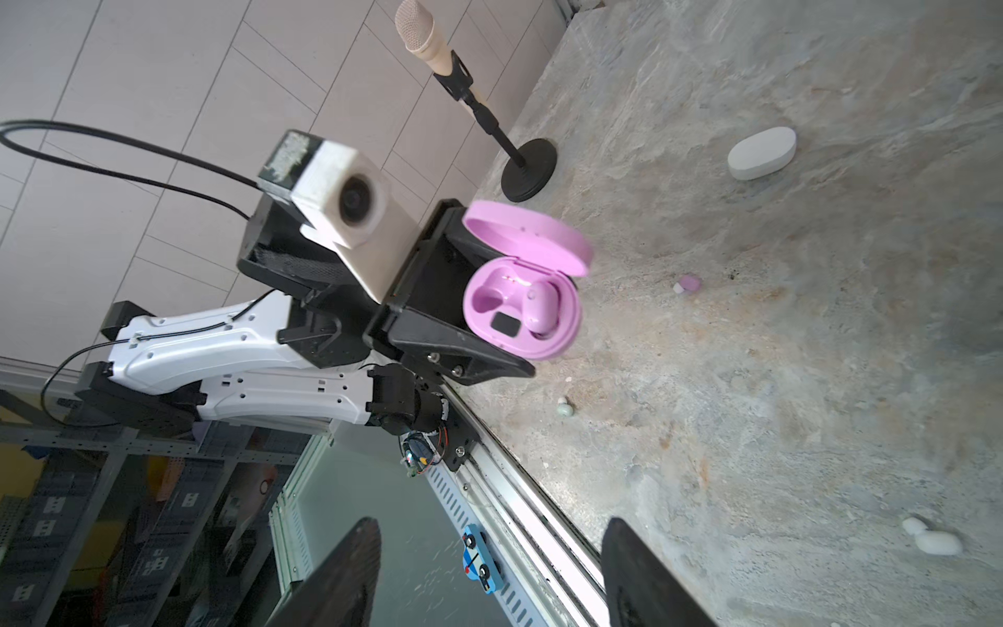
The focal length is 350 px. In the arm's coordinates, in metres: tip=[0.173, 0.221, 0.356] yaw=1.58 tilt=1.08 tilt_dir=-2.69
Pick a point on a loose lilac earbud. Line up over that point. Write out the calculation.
Loose lilac earbud: pixel (688, 284)
Spot straight below the gripper: (714, 525)
Offset right in the picture: about 0.034 m (measured parallel to the ground, though from here the point appears left of the landing spot)
Offset up in the picture: about 0.231 m
Picture right, in the arm's axes = (cos(yaw), sin(yaw)) = (cos(1.58), sin(1.58)) = (-0.009, 1.000)
Picture up, in the arm's axes = (-sin(yaw), cos(yaw)) = (-1.000, -0.009)
Move = offset right * picture right + offset up * picture up = 0.034 * (-0.009, 1.000) + 0.231 * (-1.000, -0.009) = (-0.231, 0.032) m
Goal = tip + move = (0.173, 0.221) + (-0.231, 0.032) = (-0.058, 0.253) m
Distance to move = sqrt((-0.231)^2 + 0.032^2) = 0.233 m
Lined up before moving (within 0.02 m)? 0.233 >= 0.02, so no
